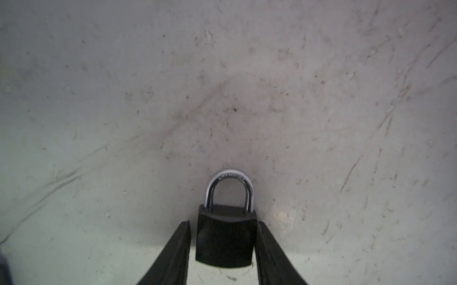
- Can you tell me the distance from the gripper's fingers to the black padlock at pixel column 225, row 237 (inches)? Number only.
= 0.3
